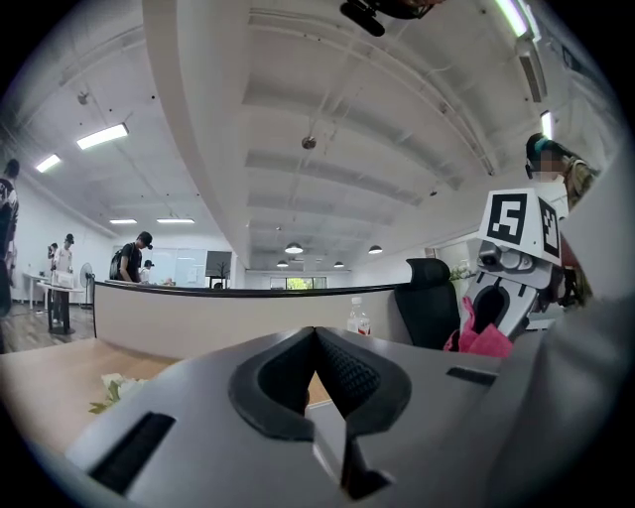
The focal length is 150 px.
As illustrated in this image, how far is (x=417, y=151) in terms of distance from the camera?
8.066 ft

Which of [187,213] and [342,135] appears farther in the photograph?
[187,213]

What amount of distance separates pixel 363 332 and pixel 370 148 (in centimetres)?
341.5

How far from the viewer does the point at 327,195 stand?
4.089 meters

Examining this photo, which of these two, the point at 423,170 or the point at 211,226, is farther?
the point at 211,226

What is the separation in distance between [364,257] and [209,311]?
6.492 m

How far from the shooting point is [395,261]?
5.292m

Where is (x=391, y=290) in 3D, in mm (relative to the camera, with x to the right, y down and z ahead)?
(411, 182, 719)

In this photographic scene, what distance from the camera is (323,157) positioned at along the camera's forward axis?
114.56 inches

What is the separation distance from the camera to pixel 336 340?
85 mm

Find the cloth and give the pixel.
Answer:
(483, 340)

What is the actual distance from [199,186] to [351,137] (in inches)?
104.43

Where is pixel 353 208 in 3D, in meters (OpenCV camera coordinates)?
(1.323, -1.508, 4.627)

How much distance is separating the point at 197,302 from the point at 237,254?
4229mm

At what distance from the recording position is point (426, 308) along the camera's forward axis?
0.660 m

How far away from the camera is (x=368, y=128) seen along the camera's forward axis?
212.6cm

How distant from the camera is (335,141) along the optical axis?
246.5 centimetres

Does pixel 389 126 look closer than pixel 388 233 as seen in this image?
Yes
